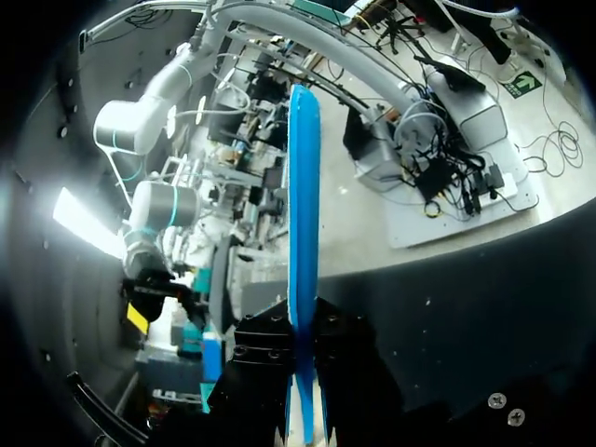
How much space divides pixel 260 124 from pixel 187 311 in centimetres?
222.2

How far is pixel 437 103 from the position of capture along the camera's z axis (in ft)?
1.85

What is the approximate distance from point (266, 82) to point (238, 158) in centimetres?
201.2

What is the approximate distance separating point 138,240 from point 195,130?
5770 millimetres

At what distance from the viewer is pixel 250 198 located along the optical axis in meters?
2.37

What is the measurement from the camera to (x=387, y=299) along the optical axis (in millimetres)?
189

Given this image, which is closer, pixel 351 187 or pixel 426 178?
pixel 426 178

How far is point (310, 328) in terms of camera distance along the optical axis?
0.280 feet

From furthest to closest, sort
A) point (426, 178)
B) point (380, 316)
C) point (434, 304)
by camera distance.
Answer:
point (426, 178) → point (380, 316) → point (434, 304)

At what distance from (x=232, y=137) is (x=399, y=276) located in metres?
2.24

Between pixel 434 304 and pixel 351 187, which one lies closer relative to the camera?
pixel 434 304

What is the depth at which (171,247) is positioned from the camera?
169.1cm

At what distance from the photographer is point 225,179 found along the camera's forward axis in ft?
6.64

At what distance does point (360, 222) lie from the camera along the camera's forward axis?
4.078ft

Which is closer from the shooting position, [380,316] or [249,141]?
[380,316]

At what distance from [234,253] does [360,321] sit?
1311 mm

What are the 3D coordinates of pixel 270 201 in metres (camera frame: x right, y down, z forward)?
(-0.374, -0.314, 2.260)

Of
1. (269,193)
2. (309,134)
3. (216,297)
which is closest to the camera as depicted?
(309,134)

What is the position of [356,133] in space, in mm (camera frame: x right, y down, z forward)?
(252, -448, 830)

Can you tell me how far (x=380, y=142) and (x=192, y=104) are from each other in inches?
223.22

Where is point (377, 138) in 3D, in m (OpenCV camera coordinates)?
(0.357, -0.431, 0.822)

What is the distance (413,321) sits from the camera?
15.3cm

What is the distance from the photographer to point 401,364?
14.5cm
